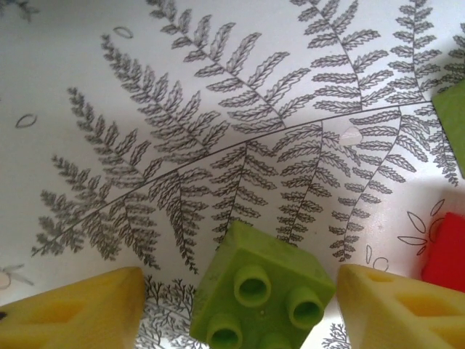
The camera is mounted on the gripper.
Which direction and how far sideways to align the fingertips with the green brick near [258, 294]? Measure in mm. Leave out the unit. Count left as positive.
-4
